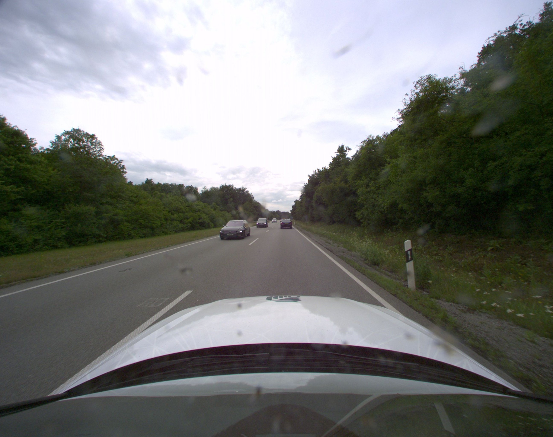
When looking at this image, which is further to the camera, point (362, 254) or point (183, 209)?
point (183, 209)

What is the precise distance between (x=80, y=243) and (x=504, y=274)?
26768 millimetres

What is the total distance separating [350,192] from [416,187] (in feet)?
41.1

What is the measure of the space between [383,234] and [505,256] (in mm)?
7562

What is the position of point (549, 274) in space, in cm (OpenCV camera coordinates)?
(605, 127, 466)

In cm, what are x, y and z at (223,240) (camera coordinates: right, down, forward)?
(-413, 164, 1493)

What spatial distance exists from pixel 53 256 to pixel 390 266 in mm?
17573

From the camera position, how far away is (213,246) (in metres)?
11.8

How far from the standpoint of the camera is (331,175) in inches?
1177

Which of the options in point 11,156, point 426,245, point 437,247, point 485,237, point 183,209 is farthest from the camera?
point 183,209

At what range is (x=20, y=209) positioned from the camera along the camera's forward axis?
51.4ft

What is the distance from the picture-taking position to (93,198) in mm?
20712

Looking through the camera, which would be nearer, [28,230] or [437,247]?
[437,247]

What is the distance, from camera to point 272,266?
6623 mm

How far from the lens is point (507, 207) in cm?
637

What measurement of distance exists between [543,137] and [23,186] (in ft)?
99.4

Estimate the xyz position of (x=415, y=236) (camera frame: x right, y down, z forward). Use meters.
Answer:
(6.88, 0.95, 10.54)

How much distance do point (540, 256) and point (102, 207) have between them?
95.1 ft

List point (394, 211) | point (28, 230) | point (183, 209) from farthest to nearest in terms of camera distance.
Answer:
point (183, 209)
point (28, 230)
point (394, 211)

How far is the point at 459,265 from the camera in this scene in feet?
22.1

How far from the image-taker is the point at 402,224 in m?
12.1

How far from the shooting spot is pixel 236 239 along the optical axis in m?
15.9
